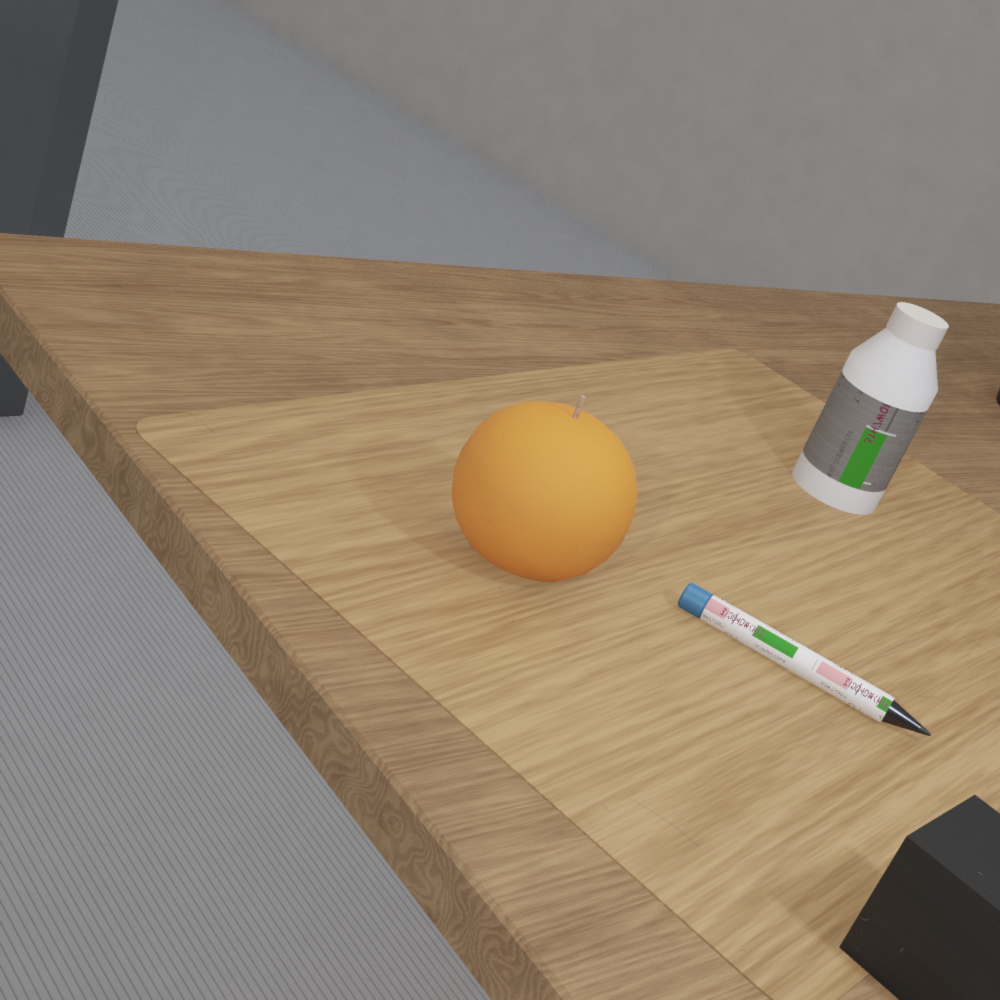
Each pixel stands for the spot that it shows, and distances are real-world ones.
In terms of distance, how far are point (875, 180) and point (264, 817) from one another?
2225 mm

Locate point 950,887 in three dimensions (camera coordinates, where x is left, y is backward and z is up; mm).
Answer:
(-144, -492, -124)

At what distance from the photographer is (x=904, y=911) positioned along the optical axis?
0.504m

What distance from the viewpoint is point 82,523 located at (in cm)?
185.5

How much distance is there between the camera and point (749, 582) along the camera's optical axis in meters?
0.741

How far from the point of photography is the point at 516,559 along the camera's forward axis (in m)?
0.639

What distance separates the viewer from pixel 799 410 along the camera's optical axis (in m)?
0.978

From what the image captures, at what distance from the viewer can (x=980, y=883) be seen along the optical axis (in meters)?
0.492

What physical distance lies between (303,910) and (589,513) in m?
0.910

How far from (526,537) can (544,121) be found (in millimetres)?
3269

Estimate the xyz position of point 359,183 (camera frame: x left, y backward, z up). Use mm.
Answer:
(309, -3383, 695)

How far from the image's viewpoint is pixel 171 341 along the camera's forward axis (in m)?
0.753

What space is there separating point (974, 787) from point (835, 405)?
266mm

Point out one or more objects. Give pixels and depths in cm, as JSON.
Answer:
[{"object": "marker", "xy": [796, 658], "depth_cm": 67.1}]

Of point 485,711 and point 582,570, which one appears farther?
point 582,570

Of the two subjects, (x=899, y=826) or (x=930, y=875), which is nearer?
(x=930, y=875)

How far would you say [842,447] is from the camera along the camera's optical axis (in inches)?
33.32
